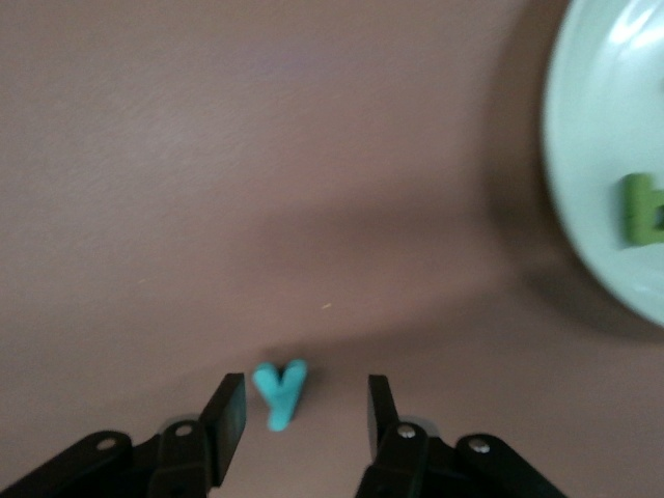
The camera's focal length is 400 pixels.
Query: In the gripper frame, how far must I translate up or down so I'm aligned with the plate at (603, 121)? Roughly is fine.
Result: 11 centimetres up
